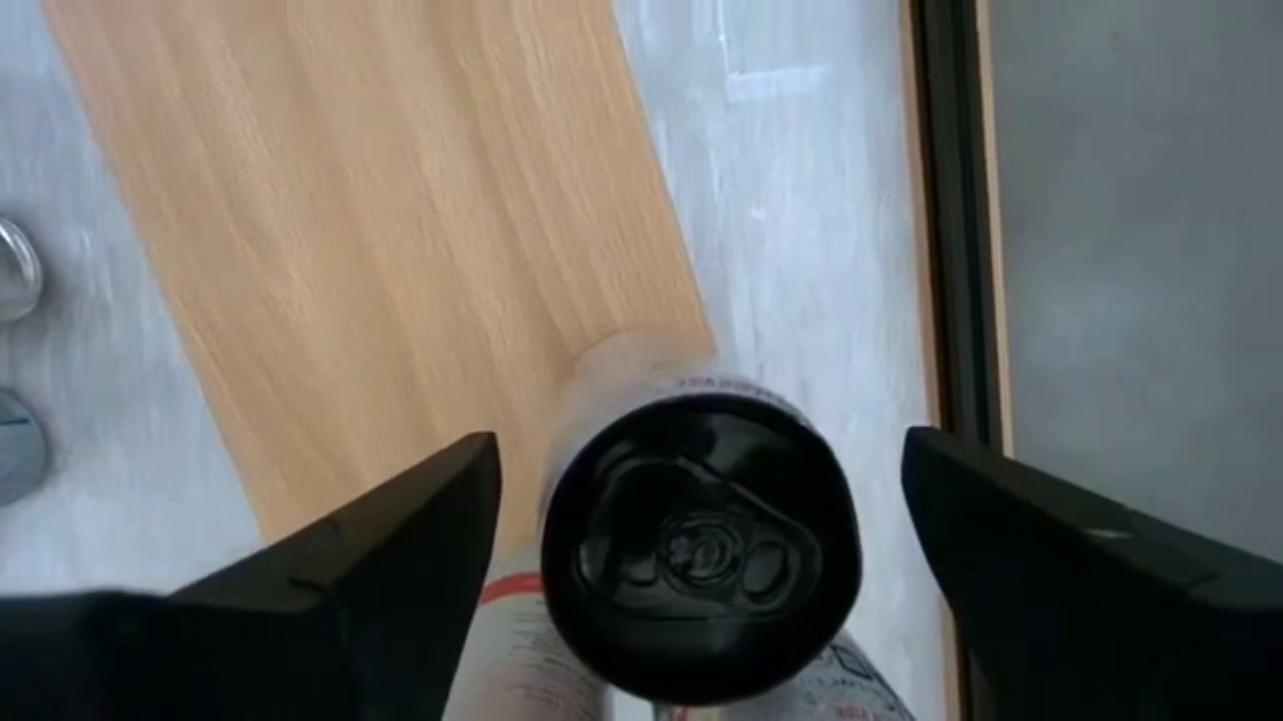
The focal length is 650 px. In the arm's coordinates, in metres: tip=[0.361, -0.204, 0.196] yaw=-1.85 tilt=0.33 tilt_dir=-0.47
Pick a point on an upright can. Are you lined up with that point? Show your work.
Upright can: at (700, 541)
Going straight down, the gripper lands at: (698, 471)
Offset right in the picture ≈ 0.000 m
Offset up in the picture ≈ -0.010 m
Picture right, in the arm's axes = (cos(yaw), sin(yaw)) = (cos(-1.85), sin(-1.85)) = (-0.276, -0.961)
Picture up, in the arm's axes = (-sin(yaw), cos(yaw)) = (0.961, -0.276)
Move = offset right · picture right + offset up · picture up = 0.000 · (-0.276, -0.961) + (-0.010) · (0.961, -0.276) = (-0.010, 0.003) m
Goal = tip + move = (0.361, -0.204) + (-0.010, 0.003) = (0.351, -0.201) m
Distance to move = √((-0.010)² + 0.003²) = 0.010 m
Lined up (within 0.02 m)? 0.010 < 0.02, so yes
